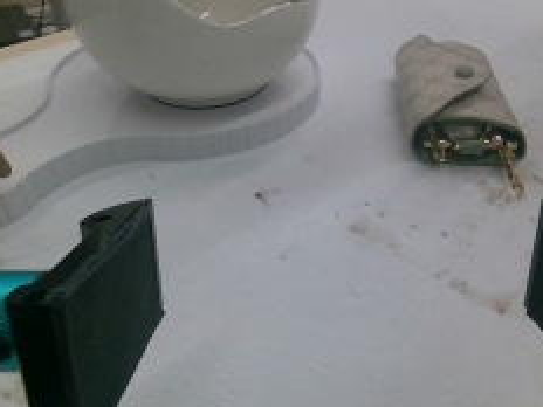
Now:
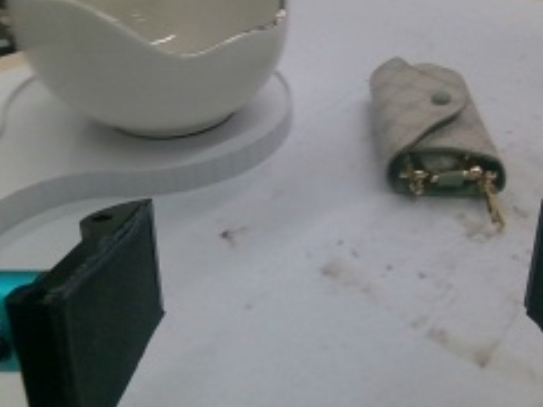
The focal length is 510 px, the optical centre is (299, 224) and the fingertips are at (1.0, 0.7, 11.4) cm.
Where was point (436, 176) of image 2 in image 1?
[459, 145]
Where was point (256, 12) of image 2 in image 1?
out of view
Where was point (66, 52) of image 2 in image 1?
[113, 23]
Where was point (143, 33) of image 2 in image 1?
[184, 5]
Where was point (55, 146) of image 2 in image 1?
[99, 113]
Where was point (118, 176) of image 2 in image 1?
[158, 141]
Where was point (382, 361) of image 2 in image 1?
[407, 306]
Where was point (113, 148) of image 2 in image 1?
[153, 116]
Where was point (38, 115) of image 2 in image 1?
[82, 86]
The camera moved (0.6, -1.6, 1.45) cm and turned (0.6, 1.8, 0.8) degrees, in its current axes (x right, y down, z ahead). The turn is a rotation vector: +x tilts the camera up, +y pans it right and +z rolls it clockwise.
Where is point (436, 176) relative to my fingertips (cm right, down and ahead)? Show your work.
In image 1: (459, 145)
Lens distortion: small
With the camera's turn undone = (459, 145) rotated by (-0.6, -1.8, -0.8) degrees = (440, 149)
Parallax in y = 149 - 176 = -27 px
Pixels from centre = 149 - 224 = -75 px
Depth = (focal length × move down - pixels from centre × move ahead) / parallax = (510 × (-1.6) - (-75) × 1.45) / (-27) = (-816 - (-108.75)) / (-27) = -707.25 / (-27) = 26.2 cm
Right of the camera = (x - centre x) × depth / focal length = (436 - 299) × 26.2 / 510 = 7.0 cm
Down from the camera = (y - centre y) × depth / focal length = (176 - 224) × 26.2 / 510 = -2.5 cm
From the fingertips = (right, down, depth) - fingertips = (7.0, -2.5, 26.2) - (1.0, 0.7, 11.4) = (6.0, -3.2, 14.8) cm
Between the fingers? no
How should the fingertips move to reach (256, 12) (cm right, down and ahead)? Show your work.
In image 1: out of view, so can't triangulate
Estimated depth ≈ 28.2 cm
Right of the camera = (x - centre x) × depth / focal length = (256 - 299) × 28.2 / 510 = -2.4 cm
Down from the camera = (y - centre y) × depth / focal length = (12 - 224) × 28.2 / 510 = -11.7 cm
From the fingertips = (right, down, depth) - fingertips = (-2.4, -11.7, 28.2) - (1.0, 0.7, 11.4) = (-3.4, -12.4, 16.8) cm
Between the fingers? no
